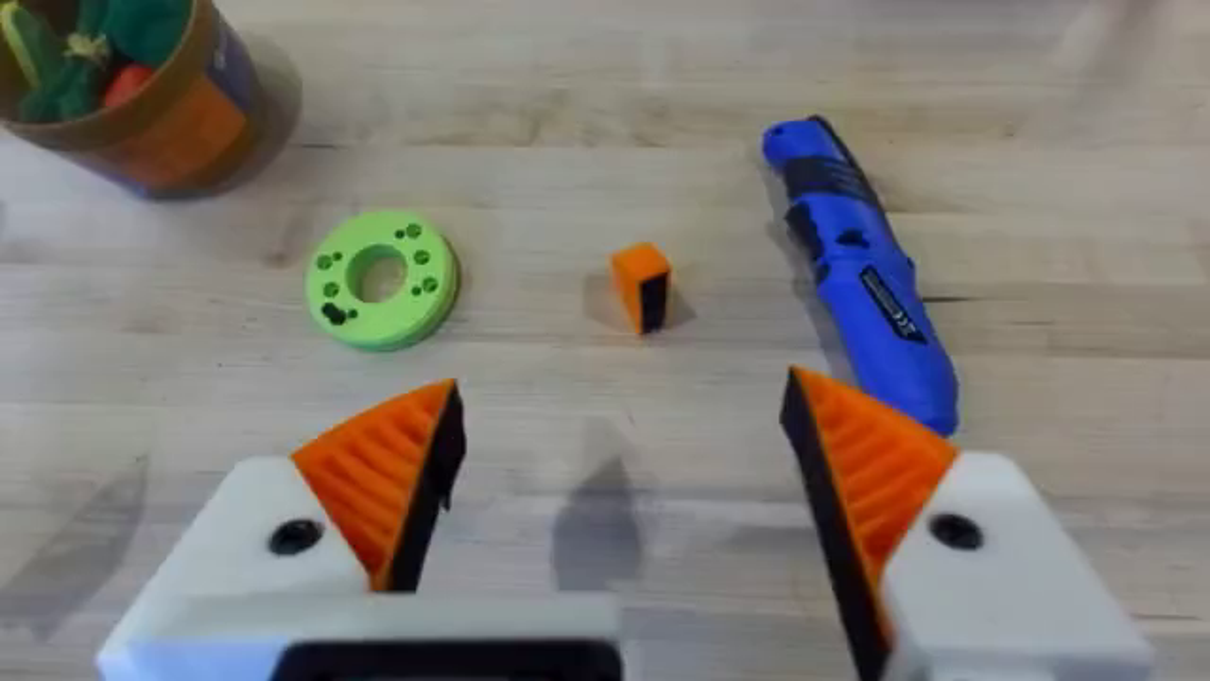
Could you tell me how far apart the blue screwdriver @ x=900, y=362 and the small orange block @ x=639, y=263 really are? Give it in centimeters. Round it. That's roughly 15 cm.
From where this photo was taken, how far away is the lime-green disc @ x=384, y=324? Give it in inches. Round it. 16 in or so.
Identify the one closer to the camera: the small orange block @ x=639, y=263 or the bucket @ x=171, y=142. The small orange block is the nearer one.
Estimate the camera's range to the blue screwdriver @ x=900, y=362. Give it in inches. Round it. Its depth is about 14 in.
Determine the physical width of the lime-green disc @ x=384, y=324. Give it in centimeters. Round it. Close to 9 cm.
